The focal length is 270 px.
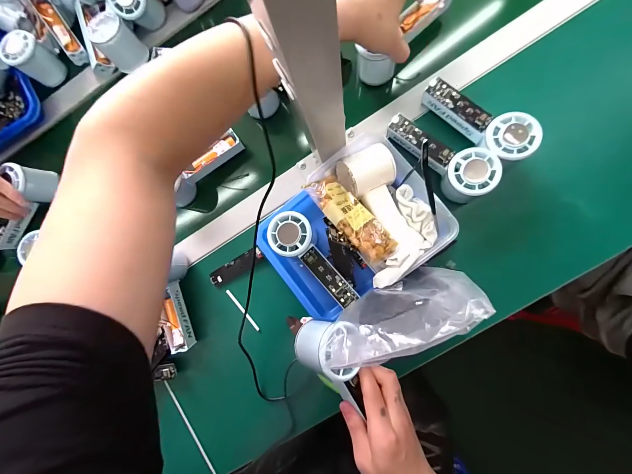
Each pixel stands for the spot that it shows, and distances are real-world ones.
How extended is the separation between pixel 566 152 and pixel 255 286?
0.49 metres

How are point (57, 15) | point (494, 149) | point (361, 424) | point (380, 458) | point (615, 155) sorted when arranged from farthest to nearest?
point (57, 15) → point (615, 155) → point (494, 149) → point (361, 424) → point (380, 458)

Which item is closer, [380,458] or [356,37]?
[380,458]

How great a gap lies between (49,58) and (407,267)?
0.66 m

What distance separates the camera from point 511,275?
18.28 inches

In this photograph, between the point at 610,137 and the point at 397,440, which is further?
the point at 610,137

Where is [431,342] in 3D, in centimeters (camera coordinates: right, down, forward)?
(8.8, 8.0, 20.8)

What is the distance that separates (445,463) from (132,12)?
2.730ft

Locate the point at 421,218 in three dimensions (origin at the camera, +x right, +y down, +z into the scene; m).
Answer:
(0.129, -0.022, 0.336)

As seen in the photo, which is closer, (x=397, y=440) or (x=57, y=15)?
(x=397, y=440)

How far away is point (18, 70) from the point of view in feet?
1.47

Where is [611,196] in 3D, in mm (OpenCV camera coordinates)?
(400, -55, 371)

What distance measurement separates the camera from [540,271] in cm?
42.8

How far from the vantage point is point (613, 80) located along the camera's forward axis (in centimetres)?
36.6

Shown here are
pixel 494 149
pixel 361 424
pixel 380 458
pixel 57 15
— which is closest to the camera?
pixel 380 458

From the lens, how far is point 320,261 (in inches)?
13.80

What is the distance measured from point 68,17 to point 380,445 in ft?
2.42

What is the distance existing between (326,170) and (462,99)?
7.72 inches

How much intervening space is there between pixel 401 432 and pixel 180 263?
35.6 cm

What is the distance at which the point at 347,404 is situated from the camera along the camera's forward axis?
0.31 m

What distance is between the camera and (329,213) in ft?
1.07

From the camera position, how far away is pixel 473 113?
0.34 metres

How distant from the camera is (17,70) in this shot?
448 millimetres
